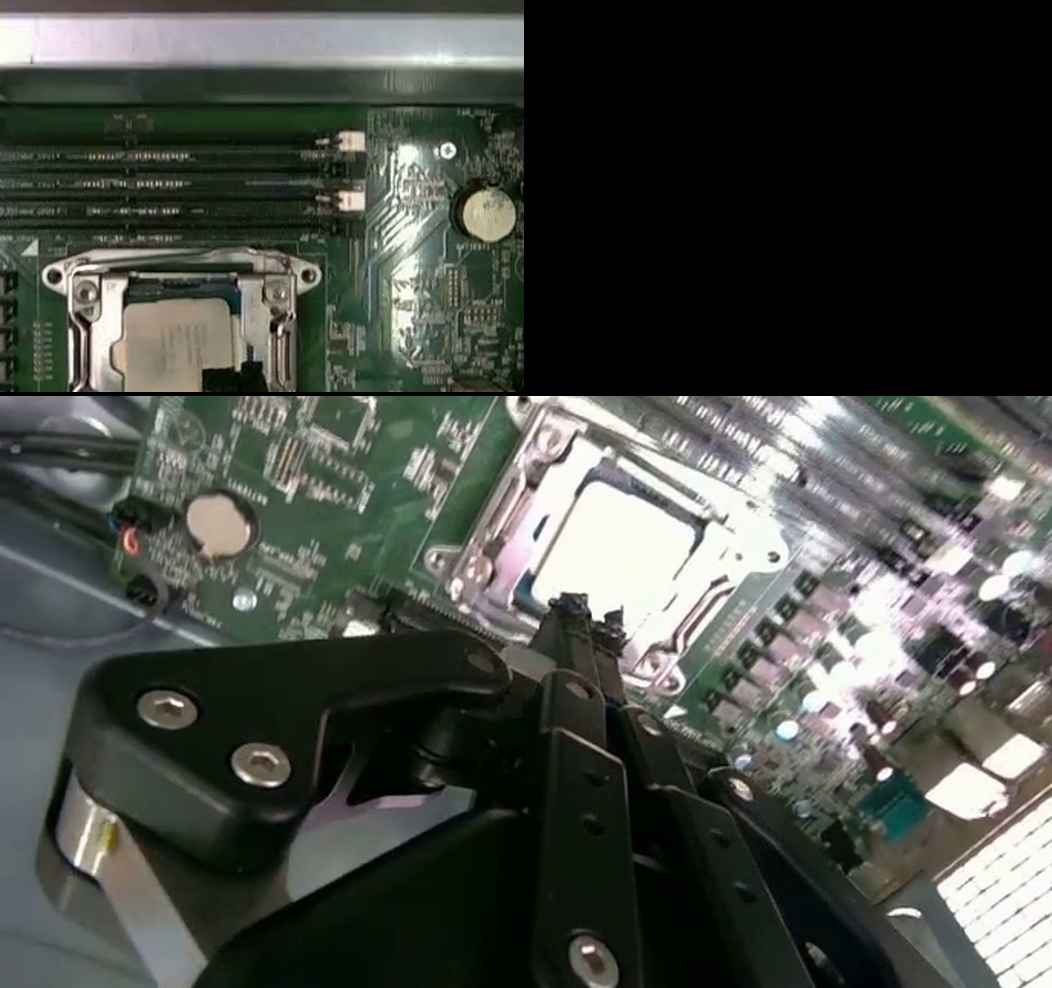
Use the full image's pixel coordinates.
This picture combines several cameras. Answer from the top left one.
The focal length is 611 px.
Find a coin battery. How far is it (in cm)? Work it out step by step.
Pixel: (486, 213)
Edges: (452, 214), (517, 214)
Size in pixels = 517 - 452 = 65 px
Actual size ≈ 2.3 cm
Distance = focal length · actual size / size in pixels = 611 · 2.3 / 65 = 21.6 cm
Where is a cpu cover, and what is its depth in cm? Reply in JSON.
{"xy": [83, 322], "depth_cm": 22.0}
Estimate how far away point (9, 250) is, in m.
0.22
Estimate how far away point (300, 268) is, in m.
0.23
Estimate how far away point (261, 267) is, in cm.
22.3
